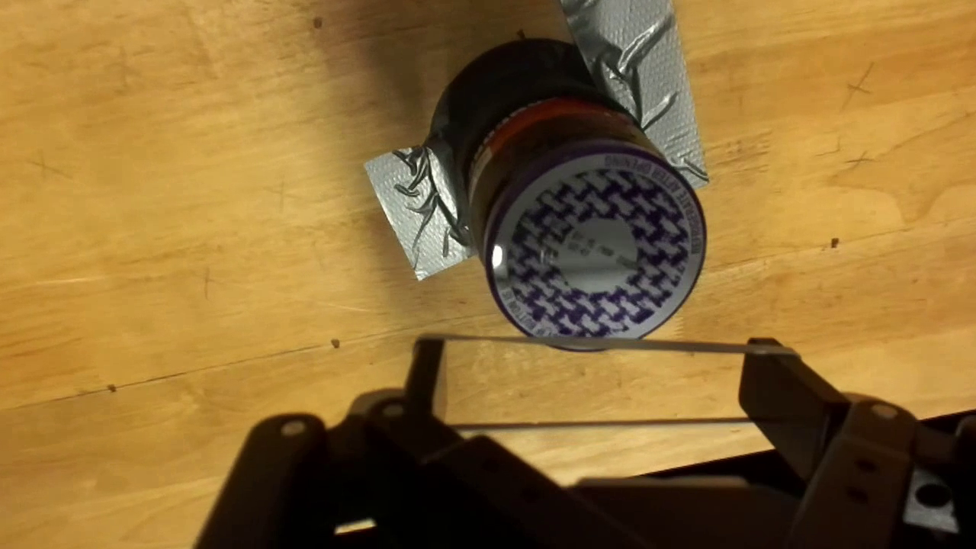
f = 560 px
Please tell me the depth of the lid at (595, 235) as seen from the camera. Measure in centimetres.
16.4
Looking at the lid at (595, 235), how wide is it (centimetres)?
6.5
